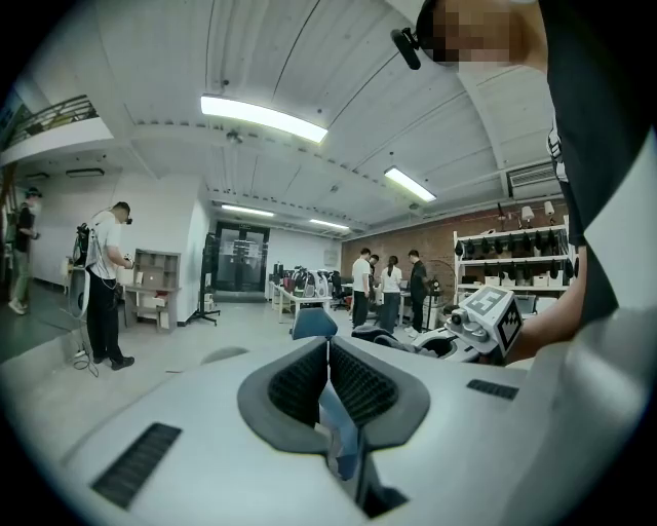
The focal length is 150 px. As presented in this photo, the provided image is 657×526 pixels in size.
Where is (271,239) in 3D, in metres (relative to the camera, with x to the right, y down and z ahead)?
(-2.093, -0.790, 5.555)

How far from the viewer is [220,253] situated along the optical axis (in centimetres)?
496.7

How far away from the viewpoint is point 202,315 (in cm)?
268.3

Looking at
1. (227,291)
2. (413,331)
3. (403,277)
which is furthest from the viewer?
(227,291)

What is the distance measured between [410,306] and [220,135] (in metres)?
5.344

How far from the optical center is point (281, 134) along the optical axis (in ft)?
5.827

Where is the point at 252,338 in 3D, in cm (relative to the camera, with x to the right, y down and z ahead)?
(-132.3, 135.5, 239.3)

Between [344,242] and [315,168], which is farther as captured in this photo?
[344,242]

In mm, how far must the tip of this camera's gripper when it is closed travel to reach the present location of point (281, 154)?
2599

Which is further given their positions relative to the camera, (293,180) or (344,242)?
(344,242)

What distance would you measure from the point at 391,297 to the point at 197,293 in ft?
15.143

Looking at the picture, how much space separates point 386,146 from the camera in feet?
6.331

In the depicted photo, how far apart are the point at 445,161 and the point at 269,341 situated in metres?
4.245

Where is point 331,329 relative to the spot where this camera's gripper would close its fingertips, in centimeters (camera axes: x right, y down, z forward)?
(2.4, 63.8, 138.4)

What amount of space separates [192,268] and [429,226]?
5.981 meters

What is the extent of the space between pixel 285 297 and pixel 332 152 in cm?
394.7

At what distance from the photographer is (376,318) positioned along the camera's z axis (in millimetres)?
3927

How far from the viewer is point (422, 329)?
3004mm

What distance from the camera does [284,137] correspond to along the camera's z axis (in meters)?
1.840

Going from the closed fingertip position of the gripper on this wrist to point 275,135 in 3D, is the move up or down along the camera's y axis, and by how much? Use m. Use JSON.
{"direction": "up", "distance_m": 1.843}

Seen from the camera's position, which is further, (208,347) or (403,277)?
(403,277)

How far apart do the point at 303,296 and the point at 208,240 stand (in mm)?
2223

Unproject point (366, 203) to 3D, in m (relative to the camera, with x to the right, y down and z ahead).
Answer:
(1.053, -1.542, 3.975)

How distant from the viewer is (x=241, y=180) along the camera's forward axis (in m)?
2.905

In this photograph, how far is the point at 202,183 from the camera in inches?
103.55

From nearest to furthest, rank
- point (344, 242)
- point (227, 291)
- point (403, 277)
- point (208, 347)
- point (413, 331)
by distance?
point (208, 347), point (413, 331), point (403, 277), point (227, 291), point (344, 242)

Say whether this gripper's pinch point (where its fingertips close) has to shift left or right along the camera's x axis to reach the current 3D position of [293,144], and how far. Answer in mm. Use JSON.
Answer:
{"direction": "left", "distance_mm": 534}
